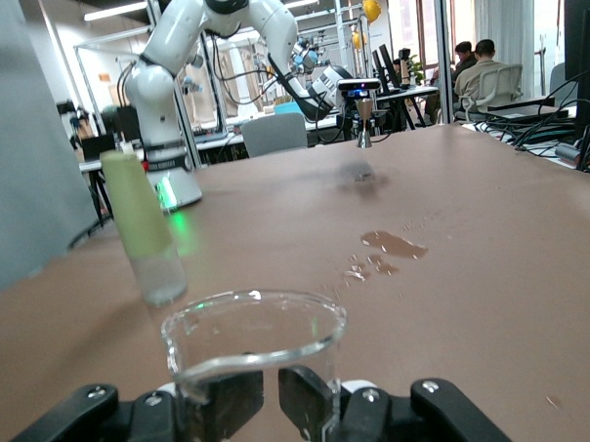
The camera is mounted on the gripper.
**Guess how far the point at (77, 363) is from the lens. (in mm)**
It's 486 millimetres away.

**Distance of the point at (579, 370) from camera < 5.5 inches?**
No.

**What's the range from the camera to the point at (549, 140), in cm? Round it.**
108 centimetres, roughly.

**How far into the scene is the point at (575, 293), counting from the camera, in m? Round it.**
0.43 metres or so.

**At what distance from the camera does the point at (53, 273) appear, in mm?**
The depth is 821 millimetres.

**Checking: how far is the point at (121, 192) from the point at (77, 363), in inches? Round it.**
I get 9 inches.

